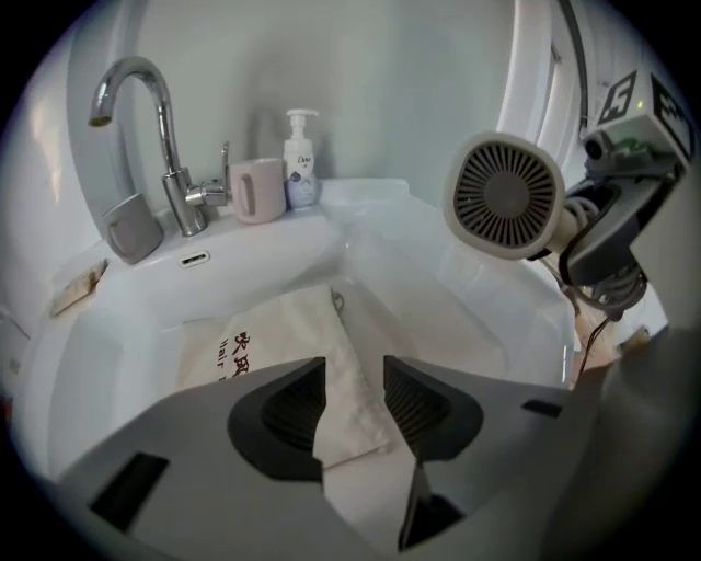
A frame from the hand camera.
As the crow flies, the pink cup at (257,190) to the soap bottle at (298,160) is 86 mm.
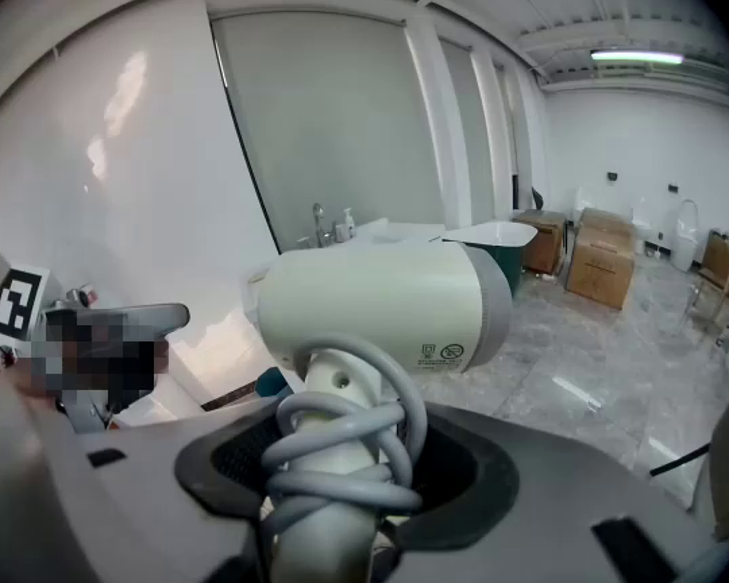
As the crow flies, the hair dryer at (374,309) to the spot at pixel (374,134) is 1730 mm.
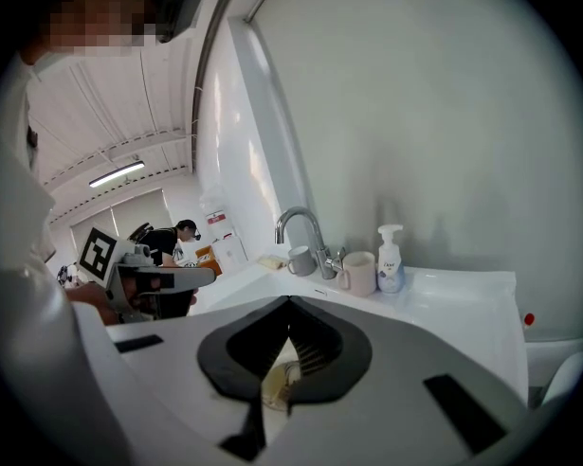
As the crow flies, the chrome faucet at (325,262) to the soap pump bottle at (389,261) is 197 mm.
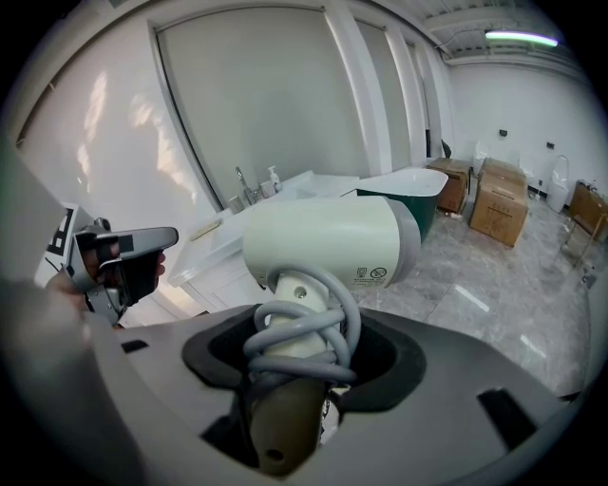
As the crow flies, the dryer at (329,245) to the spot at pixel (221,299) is 762 mm.
